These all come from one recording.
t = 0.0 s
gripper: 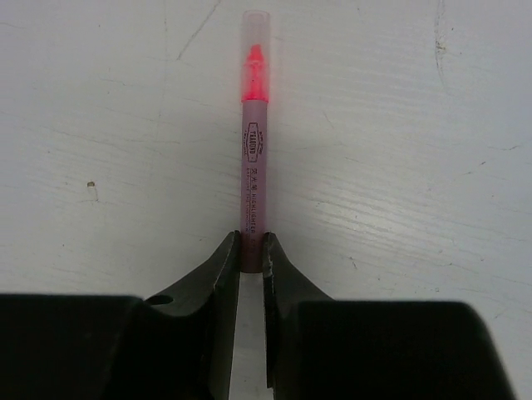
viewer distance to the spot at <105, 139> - 0.152 metres
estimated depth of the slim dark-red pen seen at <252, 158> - 0.140 metres
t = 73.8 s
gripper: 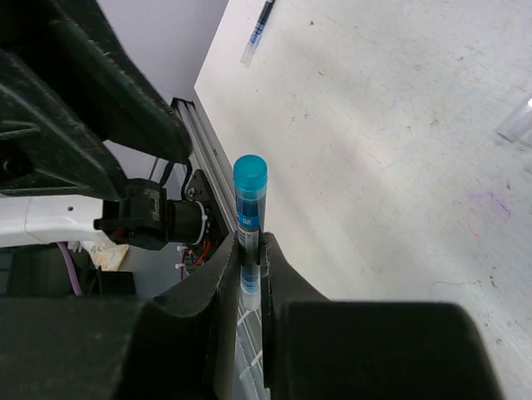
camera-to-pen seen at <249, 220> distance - 0.110 metres
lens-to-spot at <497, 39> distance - 0.204 metres
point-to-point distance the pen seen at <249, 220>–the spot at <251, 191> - 0.019 metres
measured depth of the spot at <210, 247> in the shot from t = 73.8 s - 0.476 metres
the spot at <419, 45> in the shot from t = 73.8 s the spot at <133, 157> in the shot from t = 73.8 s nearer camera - the spot at <419, 45> in the shot from t = 73.8 s
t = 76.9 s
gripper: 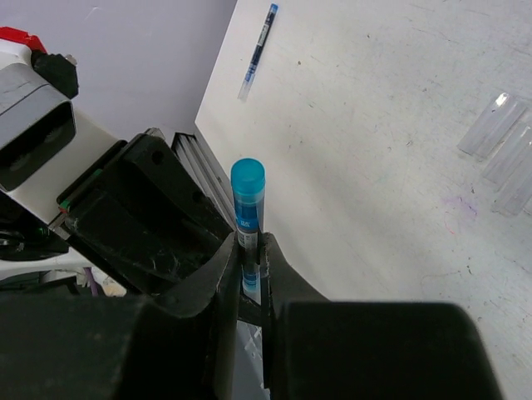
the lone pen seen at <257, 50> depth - 0.485 metres
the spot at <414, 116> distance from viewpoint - 0.277 metres
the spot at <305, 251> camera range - 0.373 metres
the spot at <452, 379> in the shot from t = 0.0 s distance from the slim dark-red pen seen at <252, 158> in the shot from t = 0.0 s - 0.118 metres
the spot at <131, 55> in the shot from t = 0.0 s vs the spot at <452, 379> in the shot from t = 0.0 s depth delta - 0.121 metres
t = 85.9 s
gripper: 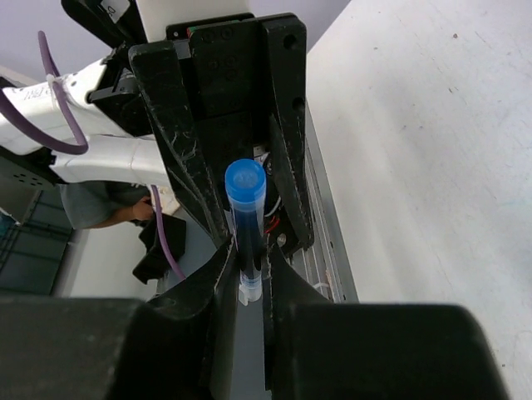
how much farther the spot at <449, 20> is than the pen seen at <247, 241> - 0.239 metres
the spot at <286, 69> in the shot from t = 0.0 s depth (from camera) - 0.148 metres
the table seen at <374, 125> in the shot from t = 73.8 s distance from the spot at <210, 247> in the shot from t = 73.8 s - 0.295 metres
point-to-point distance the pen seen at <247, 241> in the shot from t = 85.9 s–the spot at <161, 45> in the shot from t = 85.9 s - 0.108 metres
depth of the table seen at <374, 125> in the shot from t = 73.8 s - 0.274 metres
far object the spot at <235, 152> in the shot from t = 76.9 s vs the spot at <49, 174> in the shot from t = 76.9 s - the spot at <235, 152> in the shot from t = 76.9 s
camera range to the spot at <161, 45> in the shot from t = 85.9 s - 0.156 metres
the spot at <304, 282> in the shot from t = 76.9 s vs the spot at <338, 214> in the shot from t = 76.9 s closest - the spot at <304, 282> in the shot from t = 76.9 s
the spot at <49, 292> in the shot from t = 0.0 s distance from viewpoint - 0.155 metres
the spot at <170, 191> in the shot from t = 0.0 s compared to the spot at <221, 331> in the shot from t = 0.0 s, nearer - the spot at <221, 331> in the shot from t = 0.0 s
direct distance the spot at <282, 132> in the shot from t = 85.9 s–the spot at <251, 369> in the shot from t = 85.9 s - 0.381 metres
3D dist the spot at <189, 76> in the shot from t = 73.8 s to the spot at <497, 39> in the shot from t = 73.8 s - 0.568 metres
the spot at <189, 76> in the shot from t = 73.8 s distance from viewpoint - 0.659 metres
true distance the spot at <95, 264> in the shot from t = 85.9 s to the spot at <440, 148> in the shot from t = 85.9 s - 2.149 metres
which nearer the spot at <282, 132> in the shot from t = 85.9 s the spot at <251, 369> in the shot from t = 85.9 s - the spot at <282, 132> in the shot from t = 85.9 s
